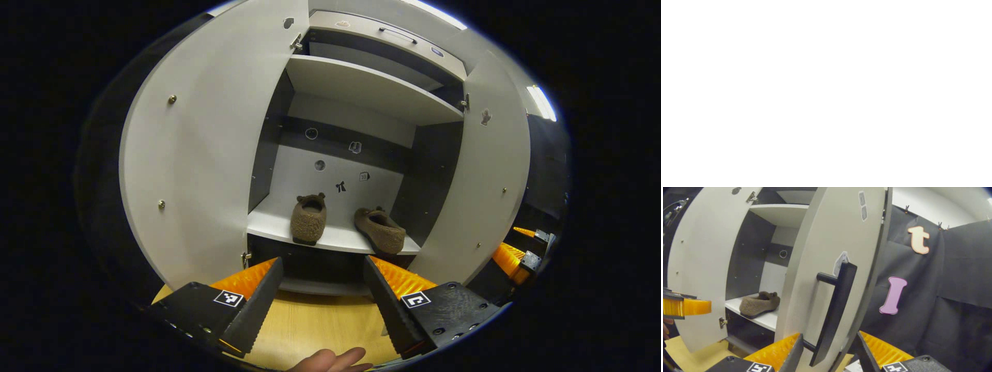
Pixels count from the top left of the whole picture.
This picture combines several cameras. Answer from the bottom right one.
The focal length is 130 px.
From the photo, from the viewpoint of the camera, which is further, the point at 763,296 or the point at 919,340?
the point at 919,340

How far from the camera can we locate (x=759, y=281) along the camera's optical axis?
0.669m

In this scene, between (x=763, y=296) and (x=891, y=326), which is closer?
(x=763, y=296)

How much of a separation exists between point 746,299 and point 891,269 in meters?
0.814

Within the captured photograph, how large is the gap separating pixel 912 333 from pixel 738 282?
1187mm

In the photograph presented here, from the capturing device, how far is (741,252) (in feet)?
1.493

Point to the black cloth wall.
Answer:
[964,297]

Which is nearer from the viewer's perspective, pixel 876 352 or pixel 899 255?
pixel 876 352

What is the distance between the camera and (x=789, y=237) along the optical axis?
64.9 centimetres

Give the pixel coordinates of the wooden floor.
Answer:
(699, 359)

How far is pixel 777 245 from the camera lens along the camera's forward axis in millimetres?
657

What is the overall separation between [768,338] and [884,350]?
24.36 inches

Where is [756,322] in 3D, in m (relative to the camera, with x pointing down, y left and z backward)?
(0.172, 0.251, -0.387)

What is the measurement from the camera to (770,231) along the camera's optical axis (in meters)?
0.622

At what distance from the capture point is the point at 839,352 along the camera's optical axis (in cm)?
34.5

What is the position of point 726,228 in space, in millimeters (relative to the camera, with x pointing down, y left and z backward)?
(-204, 348, -314)

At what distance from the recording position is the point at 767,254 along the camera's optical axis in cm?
66.5

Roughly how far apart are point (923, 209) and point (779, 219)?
1066 mm

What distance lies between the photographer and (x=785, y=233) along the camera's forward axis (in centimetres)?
65.0
